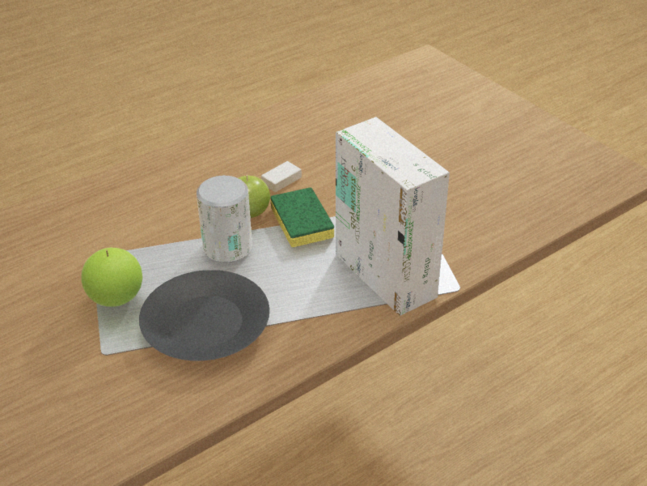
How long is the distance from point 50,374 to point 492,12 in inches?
106.93

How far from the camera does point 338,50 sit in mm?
3321

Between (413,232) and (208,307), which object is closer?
(413,232)

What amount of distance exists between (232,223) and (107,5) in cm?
253.1

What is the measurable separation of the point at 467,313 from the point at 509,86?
43.67 inches

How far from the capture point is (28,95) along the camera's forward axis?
10.174 feet

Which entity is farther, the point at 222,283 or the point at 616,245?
the point at 616,245

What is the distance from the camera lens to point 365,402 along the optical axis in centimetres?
208.3

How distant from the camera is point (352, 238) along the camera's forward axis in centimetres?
134.0

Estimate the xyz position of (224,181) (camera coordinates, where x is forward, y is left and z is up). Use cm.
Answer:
(136.4, 14.3, 8.9)

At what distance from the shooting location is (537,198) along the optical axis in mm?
1510

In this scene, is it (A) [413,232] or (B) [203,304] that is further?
(B) [203,304]

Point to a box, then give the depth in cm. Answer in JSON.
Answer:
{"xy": [390, 214], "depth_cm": 122.3}

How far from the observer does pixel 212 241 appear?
1.369 m

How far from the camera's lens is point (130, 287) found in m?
1.288

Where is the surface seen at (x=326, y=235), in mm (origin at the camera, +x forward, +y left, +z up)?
(1425, -4, 12)

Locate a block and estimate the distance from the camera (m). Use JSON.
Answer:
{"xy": [281, 176], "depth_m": 1.533}

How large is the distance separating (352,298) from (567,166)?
0.488 m

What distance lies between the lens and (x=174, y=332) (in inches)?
50.29
